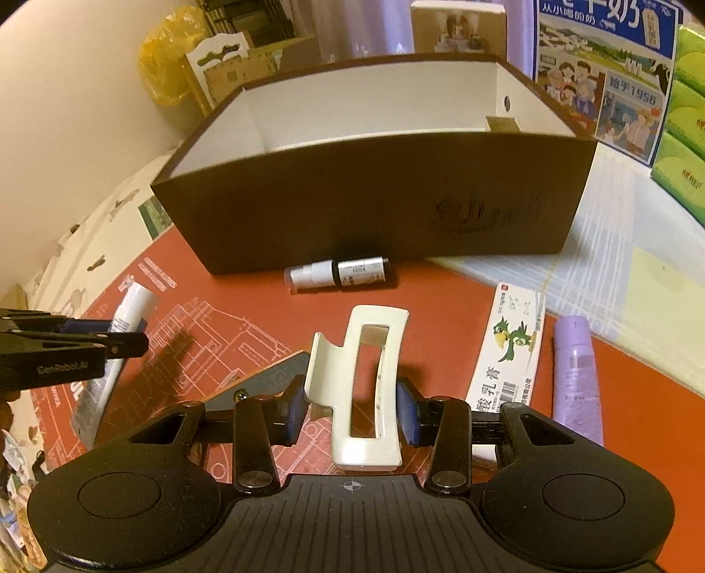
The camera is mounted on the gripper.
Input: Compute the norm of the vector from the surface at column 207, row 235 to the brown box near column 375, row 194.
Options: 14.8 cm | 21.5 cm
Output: 14.8 cm
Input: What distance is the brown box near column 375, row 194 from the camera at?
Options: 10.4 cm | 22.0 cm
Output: 22.0 cm
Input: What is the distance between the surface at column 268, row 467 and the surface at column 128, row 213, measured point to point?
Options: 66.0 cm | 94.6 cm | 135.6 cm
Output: 135.6 cm
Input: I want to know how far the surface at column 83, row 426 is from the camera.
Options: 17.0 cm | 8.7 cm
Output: 17.0 cm
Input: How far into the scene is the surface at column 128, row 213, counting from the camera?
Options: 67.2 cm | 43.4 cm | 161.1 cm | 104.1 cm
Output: 104.1 cm
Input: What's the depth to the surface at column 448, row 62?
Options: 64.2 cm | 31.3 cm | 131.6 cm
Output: 31.3 cm
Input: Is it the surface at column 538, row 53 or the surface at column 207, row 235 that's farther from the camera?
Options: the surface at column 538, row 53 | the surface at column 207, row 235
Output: the surface at column 538, row 53
